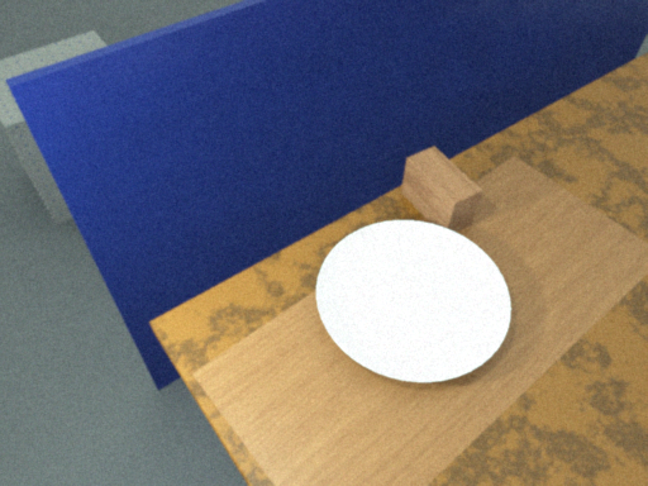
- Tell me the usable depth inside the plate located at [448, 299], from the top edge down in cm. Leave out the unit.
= 2.4
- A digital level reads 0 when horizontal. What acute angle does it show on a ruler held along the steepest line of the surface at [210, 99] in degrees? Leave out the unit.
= 90
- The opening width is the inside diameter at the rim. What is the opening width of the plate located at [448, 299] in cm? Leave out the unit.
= 25.9
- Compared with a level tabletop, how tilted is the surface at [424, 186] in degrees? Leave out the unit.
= 89
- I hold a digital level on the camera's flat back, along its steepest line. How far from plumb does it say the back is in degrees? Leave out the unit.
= 51
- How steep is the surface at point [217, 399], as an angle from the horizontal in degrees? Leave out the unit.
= 1
